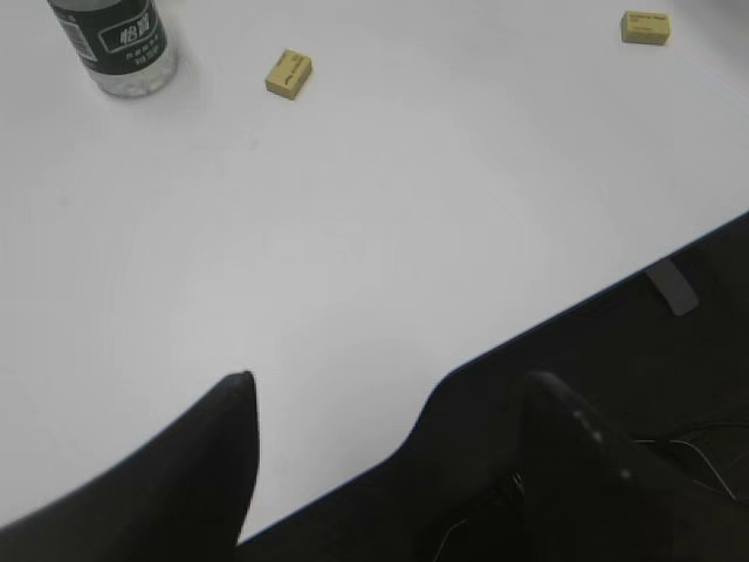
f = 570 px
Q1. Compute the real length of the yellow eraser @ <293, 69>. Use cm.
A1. 3.4 cm

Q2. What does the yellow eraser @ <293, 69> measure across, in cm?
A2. 2.4 cm

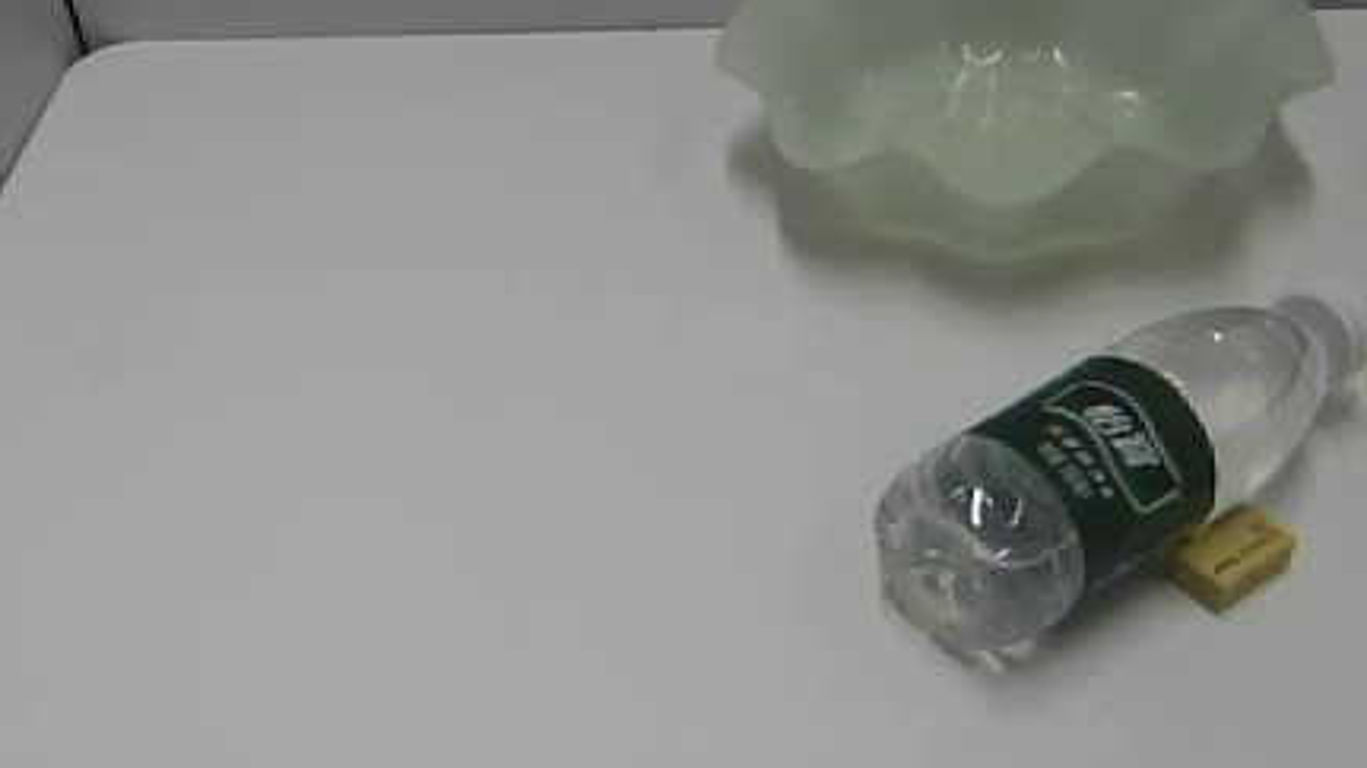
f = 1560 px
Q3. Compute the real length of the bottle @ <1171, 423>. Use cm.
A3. 17.1 cm

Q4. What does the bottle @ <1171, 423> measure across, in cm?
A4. 5.4 cm

